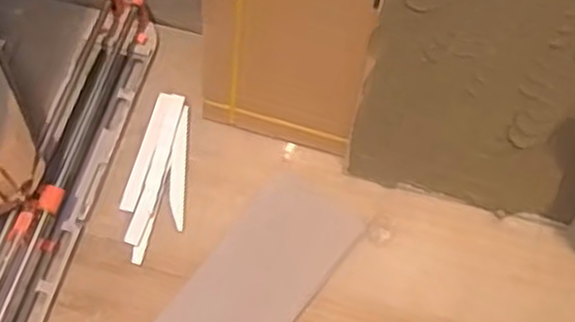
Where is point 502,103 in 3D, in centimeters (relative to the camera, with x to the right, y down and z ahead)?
(33.0, -8.9, 116.2)

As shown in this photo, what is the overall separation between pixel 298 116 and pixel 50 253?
492 millimetres

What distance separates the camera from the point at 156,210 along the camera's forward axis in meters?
1.336

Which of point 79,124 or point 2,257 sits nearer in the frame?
point 2,257

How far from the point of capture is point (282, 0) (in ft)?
3.775

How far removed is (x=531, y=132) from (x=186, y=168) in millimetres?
598

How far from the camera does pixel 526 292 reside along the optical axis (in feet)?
4.254

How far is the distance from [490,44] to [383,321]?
0.499 m

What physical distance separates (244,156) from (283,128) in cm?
9.5

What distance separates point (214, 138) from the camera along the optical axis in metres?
1.403

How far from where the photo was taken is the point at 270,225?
1339 mm

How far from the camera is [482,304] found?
1.286 metres

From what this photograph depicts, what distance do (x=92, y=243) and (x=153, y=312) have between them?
0.167 m

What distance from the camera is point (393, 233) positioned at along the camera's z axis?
133.3cm

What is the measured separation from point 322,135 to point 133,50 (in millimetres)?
405

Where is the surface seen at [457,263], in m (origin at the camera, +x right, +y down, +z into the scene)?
(0.292, 0.177, 1.302)

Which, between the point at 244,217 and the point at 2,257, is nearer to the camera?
the point at 2,257

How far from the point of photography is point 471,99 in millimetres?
1169

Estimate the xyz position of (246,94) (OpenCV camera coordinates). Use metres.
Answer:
(-0.073, -0.120, 1.335)

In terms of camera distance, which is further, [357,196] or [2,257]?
[357,196]

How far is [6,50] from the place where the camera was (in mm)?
1424
